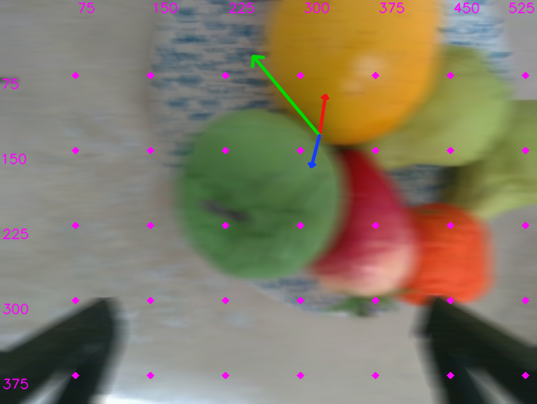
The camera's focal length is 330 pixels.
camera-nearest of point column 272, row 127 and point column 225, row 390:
point column 272, row 127
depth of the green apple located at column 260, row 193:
10.9 centimeters
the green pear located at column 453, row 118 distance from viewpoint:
15.4 centimeters
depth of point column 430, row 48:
12.4 centimeters
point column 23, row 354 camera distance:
6.4 centimeters
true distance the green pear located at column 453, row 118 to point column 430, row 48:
4.4 centimeters
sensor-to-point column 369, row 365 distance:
22.5 centimeters
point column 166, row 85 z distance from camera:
15.5 centimeters
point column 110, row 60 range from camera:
15.6 centimeters
